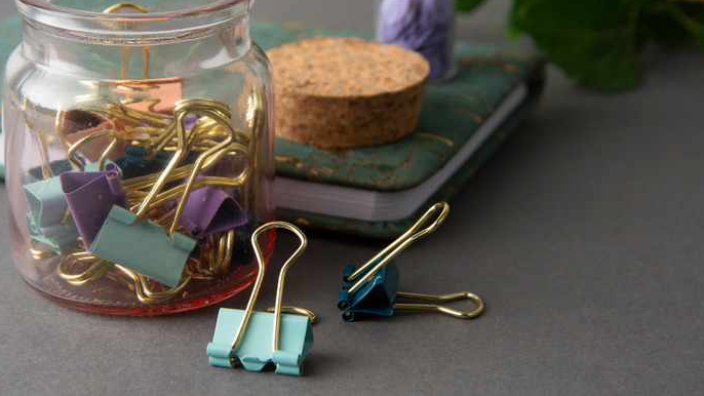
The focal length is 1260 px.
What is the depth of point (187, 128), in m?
0.318
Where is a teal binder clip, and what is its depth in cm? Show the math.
Pixel: (264, 326)
Endpoints: (249, 369), (292, 226)
Size in pixels = √((292 − 249)² + (369 − 226)²) = 149 px
True size ≈ 3.6 cm
Distance = focal length × true size / size in pixels = 1260 × 3.6 / 149 = 30.4 cm
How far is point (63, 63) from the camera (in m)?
0.315
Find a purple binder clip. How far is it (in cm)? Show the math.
Pixel: (92, 198)
Endpoints: (84, 246), (107, 163)
Size in pixels = √((107 − 84)² + (246 − 163)²) = 86 px
True size ≈ 2.1 cm
Distance = focal length × true size / size in pixels = 1260 × 2.1 / 86 = 30.8 cm
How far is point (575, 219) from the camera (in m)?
0.383
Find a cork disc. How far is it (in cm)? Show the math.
Pixel: (347, 90)
Endpoints: (275, 92), (423, 92)
Size in pixels = 423 − 275 = 148 px
True size ≈ 4.4 cm
Distance = focal length × true size / size in pixels = 1260 × 4.4 / 148 = 37.5 cm
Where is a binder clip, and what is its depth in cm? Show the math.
Pixel: (147, 234)
Endpoints: (130, 269), (212, 101)
Size in pixels = √((212 − 130)² + (269 − 101)²) = 187 px
True size ≈ 4.5 cm
Distance = focal length × true size / size in pixels = 1260 × 4.5 / 187 = 30.3 cm
